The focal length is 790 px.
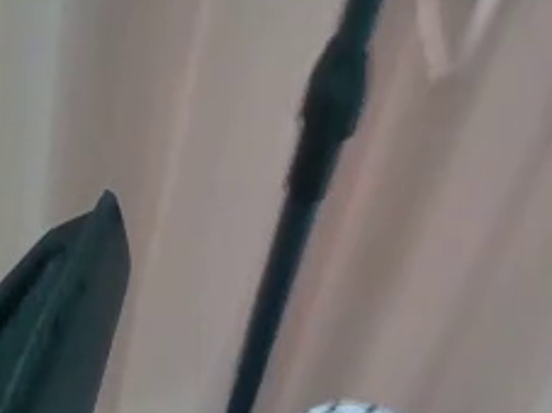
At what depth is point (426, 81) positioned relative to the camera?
2.334ft

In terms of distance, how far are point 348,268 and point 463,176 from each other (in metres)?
0.16

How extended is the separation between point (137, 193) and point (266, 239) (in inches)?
5.58

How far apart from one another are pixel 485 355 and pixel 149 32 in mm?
495

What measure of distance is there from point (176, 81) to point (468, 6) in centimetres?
27.8

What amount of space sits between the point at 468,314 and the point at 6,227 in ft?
1.63

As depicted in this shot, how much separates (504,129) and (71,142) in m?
0.41

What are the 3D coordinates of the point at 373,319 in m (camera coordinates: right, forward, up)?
(0.110, 0.859, -0.125)

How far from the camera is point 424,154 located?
74.8cm

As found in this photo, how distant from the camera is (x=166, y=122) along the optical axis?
79.0 centimetres

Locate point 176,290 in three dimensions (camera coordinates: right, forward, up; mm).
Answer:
(-105, 878, -94)

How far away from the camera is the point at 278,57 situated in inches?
27.62

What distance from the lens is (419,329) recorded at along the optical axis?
85.5 centimetres

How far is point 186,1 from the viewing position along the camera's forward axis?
721 millimetres

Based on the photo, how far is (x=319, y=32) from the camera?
2.226 feet

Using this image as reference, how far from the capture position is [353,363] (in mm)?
894

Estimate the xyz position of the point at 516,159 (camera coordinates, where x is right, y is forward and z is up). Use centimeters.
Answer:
(23.1, 73.5, 4.5)

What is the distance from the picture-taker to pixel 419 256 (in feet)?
2.65
